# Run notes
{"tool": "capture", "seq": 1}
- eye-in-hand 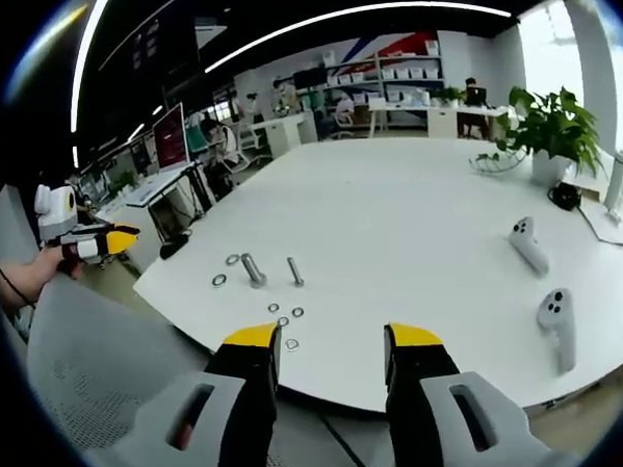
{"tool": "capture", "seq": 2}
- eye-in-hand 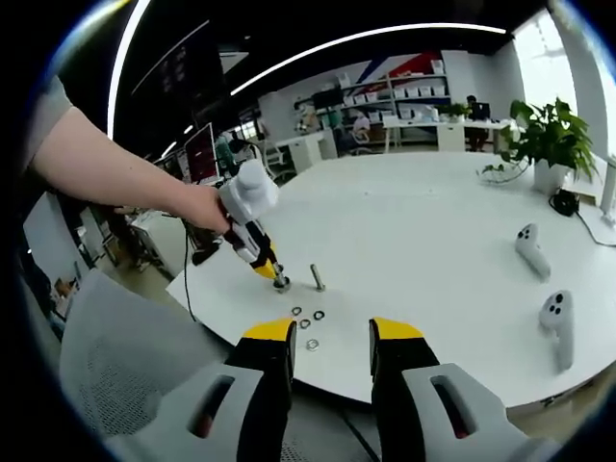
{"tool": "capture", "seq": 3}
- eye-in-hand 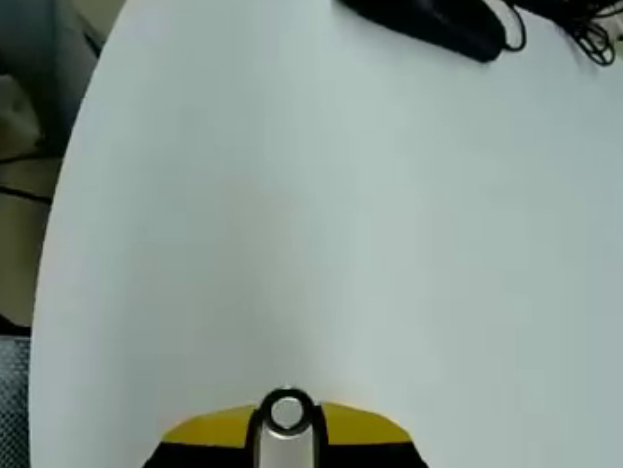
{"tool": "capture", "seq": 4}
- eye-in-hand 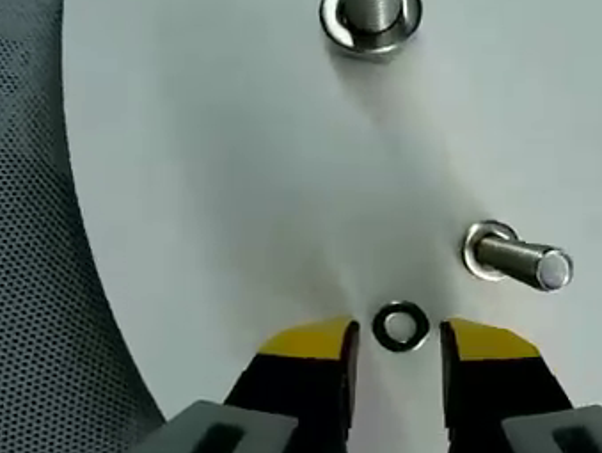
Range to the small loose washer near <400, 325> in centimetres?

12.9 centimeters.

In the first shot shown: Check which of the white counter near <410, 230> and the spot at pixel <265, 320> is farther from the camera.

The white counter near <410, 230>.

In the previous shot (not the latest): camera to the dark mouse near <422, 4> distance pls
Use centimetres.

19.4 centimeters.

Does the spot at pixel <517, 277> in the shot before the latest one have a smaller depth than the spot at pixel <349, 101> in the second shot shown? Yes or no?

Yes.

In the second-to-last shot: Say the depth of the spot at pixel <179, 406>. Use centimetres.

13.8 centimeters.

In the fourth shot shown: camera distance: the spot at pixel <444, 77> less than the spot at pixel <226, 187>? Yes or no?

Yes.

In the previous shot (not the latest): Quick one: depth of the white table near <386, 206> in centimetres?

17.5 centimeters.

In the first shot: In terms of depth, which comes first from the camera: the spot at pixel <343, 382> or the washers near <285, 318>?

The spot at pixel <343, 382>.

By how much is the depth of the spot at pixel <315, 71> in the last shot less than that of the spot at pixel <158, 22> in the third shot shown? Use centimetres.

5.8 centimeters.

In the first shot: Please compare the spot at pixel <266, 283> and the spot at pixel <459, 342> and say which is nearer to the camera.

The spot at pixel <459, 342>.

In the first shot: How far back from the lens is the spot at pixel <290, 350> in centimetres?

27.2 centimeters.

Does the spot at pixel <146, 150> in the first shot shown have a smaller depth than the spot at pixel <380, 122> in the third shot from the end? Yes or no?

Yes.

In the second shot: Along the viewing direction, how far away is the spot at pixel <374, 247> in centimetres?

43.6 centimeters.

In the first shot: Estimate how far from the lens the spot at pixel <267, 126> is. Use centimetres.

349.9 centimeters.

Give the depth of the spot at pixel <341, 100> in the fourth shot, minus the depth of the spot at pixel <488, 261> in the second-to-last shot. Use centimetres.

-4.3 centimeters.

